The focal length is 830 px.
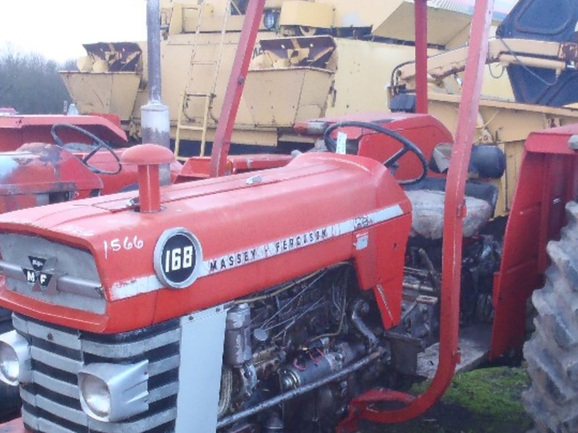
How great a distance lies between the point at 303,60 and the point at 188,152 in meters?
2.19

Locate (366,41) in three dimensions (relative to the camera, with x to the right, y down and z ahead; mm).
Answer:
(735, -1640, 7981)

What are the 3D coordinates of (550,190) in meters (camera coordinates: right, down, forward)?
(1.02, -0.10, 3.24)

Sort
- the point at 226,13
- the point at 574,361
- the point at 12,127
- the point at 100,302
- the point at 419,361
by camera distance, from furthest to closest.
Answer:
the point at 226,13 > the point at 12,127 > the point at 419,361 > the point at 574,361 > the point at 100,302

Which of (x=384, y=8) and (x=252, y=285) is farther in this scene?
(x=384, y=8)

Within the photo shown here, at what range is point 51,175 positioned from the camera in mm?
4223

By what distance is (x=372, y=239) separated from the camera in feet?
9.48

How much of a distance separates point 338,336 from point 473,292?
35.5 inches

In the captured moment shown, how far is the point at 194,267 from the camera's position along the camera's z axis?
7.30 ft

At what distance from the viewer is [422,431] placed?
13.1ft

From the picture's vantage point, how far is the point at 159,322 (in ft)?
7.15

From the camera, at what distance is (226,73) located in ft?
28.8

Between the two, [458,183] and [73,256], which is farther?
[458,183]

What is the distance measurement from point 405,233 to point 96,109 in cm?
766

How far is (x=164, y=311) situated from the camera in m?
2.17

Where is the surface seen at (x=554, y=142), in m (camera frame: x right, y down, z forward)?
(0.97, -0.27, 3.05)

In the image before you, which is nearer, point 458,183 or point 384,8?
point 458,183

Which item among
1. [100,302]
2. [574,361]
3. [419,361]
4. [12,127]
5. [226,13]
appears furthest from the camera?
[226,13]

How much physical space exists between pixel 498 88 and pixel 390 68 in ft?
3.36

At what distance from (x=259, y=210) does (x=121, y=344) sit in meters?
0.61

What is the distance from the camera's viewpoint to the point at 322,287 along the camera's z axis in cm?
285

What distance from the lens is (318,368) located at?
275 cm

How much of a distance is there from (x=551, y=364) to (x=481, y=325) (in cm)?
84
